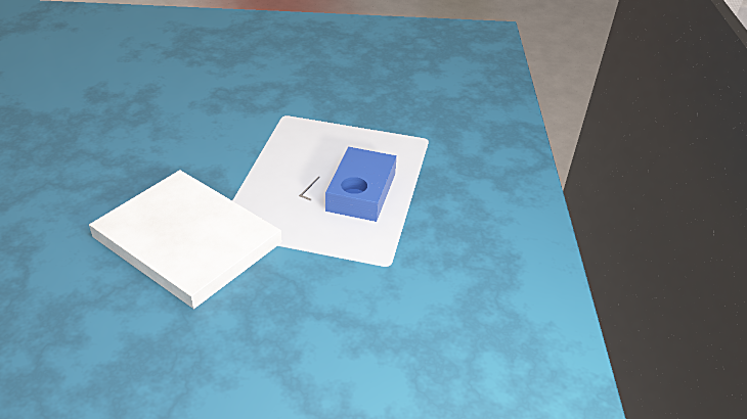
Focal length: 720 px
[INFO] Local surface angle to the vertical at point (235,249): 90 deg
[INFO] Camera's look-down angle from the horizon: 40 deg
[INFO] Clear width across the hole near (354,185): 3.8 centimetres
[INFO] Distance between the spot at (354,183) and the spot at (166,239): 28.1 centimetres
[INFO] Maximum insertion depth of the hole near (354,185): 2.2 centimetres
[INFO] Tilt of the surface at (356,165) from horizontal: 0 deg
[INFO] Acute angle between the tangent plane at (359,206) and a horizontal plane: 90 deg
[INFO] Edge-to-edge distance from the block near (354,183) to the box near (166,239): 9.0 centimetres
